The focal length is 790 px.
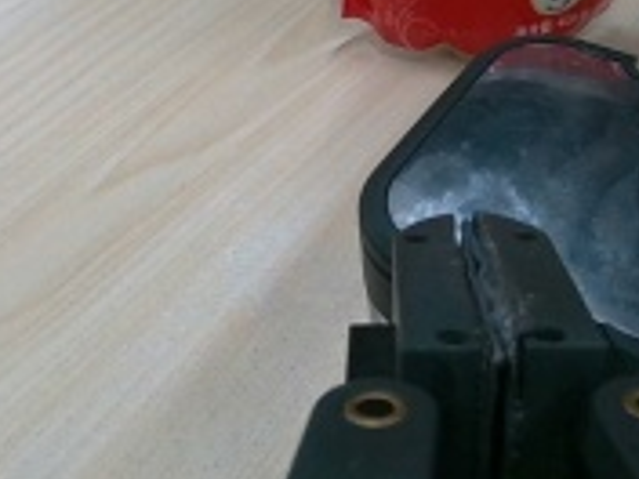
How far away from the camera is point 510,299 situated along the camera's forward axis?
8.4 cm

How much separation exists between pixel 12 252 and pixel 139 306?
0.048m

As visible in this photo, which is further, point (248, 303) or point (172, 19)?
point (172, 19)

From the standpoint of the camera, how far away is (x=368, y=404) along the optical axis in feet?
0.242

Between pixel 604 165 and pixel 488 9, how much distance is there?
0.509 feet

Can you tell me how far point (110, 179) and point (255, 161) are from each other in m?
0.048

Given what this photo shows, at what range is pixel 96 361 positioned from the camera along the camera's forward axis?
0.224 metres

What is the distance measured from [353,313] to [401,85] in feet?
0.348

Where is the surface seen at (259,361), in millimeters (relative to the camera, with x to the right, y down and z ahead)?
(-16, 33, 220)

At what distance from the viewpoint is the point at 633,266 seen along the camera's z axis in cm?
11.9

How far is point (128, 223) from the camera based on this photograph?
0.844 ft

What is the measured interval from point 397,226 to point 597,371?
4.6cm

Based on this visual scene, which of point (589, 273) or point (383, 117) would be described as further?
point (383, 117)

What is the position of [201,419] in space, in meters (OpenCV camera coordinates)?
(-0.030, 0.047, 0.210)

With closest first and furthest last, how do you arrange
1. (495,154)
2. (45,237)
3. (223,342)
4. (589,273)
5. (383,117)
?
(589,273)
(495,154)
(223,342)
(45,237)
(383,117)

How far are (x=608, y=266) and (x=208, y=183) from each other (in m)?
0.170

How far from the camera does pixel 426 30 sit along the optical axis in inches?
11.22

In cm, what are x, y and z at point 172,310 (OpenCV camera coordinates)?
(-4.2, 2.0, 23.4)

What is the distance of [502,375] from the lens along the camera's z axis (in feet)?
0.259

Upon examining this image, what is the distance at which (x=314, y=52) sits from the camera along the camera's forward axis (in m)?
0.312

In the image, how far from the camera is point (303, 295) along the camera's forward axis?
23.3 centimetres

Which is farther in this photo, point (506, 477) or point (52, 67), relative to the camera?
point (52, 67)

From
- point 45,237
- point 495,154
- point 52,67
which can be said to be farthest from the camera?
point 52,67
